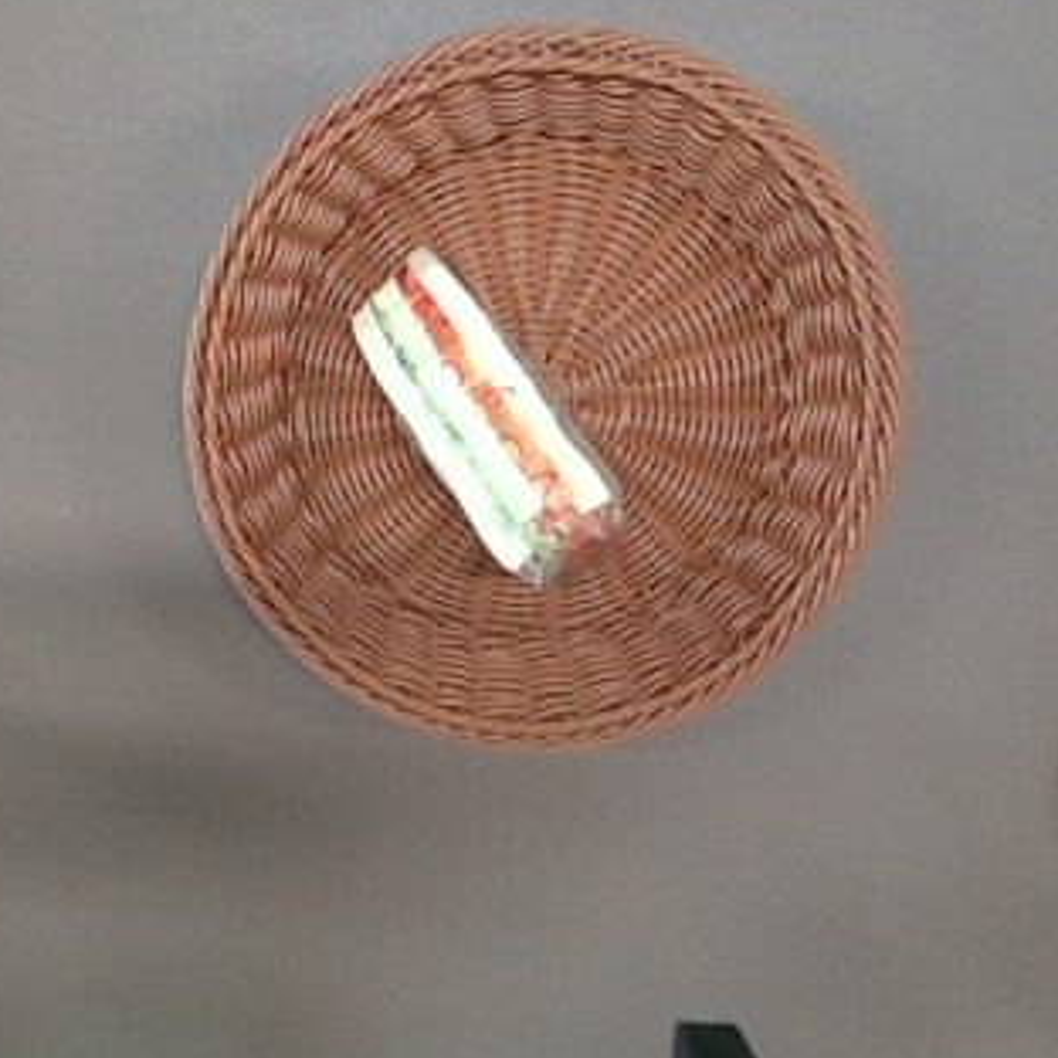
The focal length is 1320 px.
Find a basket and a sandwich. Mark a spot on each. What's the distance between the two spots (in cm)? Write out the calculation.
Basket: at (313, 194), depth ≈ 53.8 cm
Sandwich: at (479, 412), depth ≈ 50.2 cm
Gap in the image plane ≈ 11.5 cm
Depth gap = 53.8 - 50.2 = 3.6 cm
Total distance = √(gap in the image plane² + depth gap²) = √(11.5² + 3.6²) = 12.1 cm
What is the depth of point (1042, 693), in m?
0.618
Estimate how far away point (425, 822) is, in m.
0.647
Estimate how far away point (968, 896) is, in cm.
64.5
